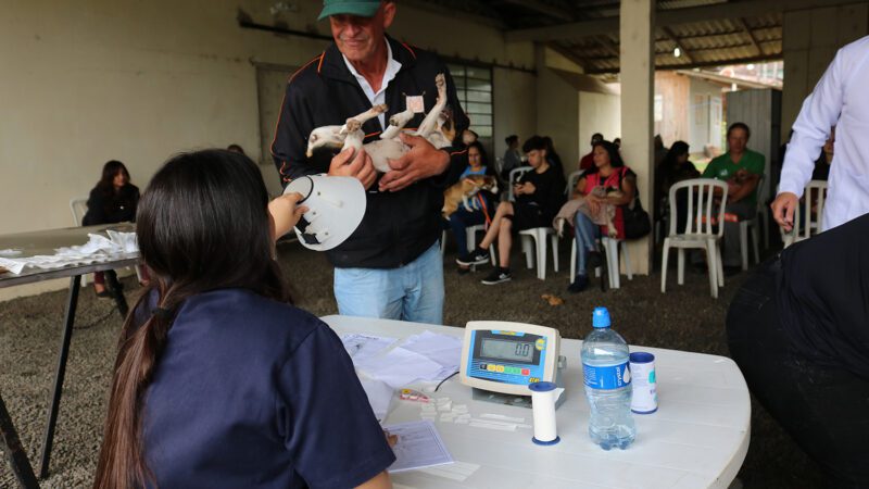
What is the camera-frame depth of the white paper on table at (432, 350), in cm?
176.0
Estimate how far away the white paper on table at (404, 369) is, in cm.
163.5
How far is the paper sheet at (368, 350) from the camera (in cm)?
181.2
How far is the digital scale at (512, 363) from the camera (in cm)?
141.5
